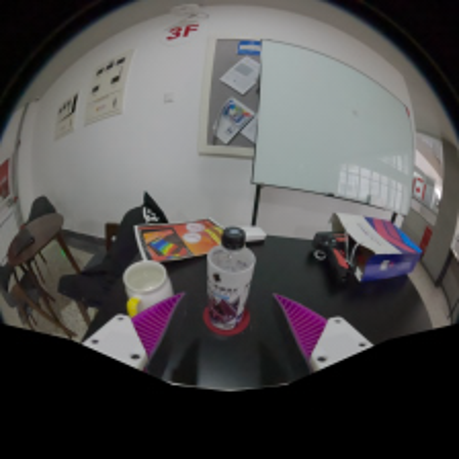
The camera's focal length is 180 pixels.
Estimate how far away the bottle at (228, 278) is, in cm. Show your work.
True size ≈ 5.9 cm
Endpoints: (207, 278), (251, 278)
Apparent size = 251 − 207 = 44 px
Depth = focal length × true size / apparent size = 180 × 5.9 / 44 = 24.1 cm
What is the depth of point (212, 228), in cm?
62.3
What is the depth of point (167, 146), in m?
1.18
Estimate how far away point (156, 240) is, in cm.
52.2
